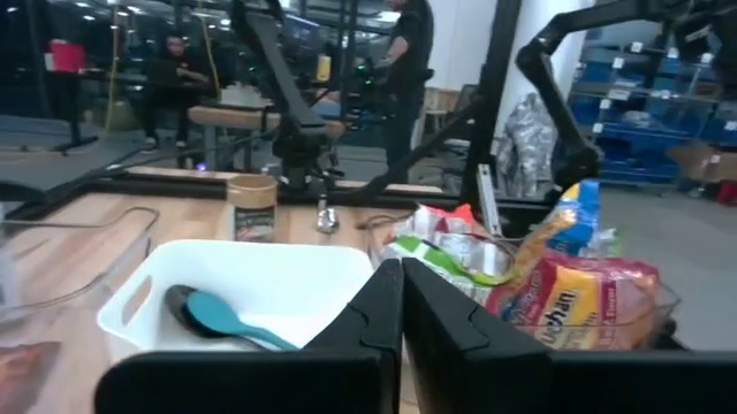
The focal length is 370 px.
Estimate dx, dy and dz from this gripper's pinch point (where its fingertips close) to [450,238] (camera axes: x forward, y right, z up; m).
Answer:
(0.253, 0.068, -0.008)

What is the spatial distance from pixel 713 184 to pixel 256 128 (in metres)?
5.143

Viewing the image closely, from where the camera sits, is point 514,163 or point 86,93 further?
point 86,93

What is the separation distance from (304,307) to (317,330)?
3.0 centimetres

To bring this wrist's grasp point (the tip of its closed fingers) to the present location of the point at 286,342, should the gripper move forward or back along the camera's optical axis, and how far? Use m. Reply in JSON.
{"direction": "forward", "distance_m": 0.238}

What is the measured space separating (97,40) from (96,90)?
552mm

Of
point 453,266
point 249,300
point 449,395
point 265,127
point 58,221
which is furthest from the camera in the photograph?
point 265,127

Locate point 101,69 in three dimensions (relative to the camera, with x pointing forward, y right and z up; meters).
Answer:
(4.219, -3.081, 1.619)

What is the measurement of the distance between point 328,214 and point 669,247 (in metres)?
3.304

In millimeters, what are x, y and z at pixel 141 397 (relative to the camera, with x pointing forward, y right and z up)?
(36, -22, -18)

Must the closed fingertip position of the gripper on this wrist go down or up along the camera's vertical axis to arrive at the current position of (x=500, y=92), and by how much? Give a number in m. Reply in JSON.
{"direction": "up", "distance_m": 0.251}

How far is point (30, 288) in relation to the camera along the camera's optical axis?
398mm

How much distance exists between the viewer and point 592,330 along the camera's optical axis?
295mm

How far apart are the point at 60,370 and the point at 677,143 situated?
5.656 m

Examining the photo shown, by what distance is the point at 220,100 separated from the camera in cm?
226.5

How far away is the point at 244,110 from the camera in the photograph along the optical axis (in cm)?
207.9

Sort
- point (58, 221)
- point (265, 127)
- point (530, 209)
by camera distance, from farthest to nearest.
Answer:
point (265, 127)
point (530, 209)
point (58, 221)

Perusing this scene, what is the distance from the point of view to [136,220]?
0.591 m

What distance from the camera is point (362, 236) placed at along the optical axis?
62.9cm

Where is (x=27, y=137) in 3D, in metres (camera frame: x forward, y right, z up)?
(4.162, -3.883, 0.829)

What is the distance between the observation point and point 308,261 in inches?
15.19

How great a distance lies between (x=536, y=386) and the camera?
3.8 cm

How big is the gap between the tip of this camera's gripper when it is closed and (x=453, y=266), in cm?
17.7

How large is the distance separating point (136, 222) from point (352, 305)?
2.067 ft

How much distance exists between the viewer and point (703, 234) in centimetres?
330.1

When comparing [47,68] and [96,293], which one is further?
[47,68]
